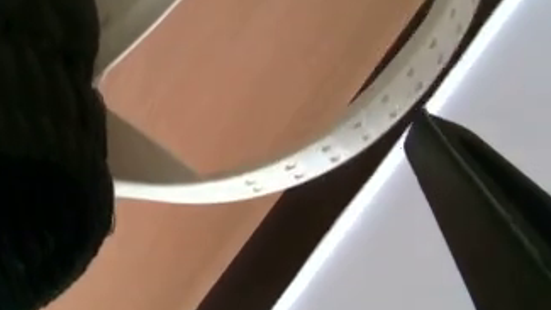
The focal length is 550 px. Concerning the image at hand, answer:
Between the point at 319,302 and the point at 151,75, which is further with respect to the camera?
the point at 319,302

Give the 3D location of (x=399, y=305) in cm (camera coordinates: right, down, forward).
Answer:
(11.5, 14.4, 55.2)

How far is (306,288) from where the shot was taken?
0.62 meters

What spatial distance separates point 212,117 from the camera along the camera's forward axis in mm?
575

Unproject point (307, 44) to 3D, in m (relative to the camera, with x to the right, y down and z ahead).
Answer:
(0.033, -0.119, 0.610)

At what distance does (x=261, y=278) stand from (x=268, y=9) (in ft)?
1.00

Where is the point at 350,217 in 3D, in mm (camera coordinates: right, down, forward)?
(79, 69, 627)

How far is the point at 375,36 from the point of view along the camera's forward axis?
660mm

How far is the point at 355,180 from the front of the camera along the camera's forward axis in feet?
2.10

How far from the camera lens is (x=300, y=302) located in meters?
0.62

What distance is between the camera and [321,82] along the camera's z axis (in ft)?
2.11

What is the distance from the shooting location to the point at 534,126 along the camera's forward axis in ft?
1.80

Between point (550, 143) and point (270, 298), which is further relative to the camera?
point (270, 298)

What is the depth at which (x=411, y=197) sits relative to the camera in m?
0.59

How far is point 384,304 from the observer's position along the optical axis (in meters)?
0.56

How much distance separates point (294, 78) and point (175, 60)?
0.489ft

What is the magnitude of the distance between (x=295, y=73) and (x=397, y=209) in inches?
7.02

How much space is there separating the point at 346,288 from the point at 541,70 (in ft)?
0.92

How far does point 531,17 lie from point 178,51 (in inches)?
13.93

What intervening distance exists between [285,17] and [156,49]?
148 millimetres
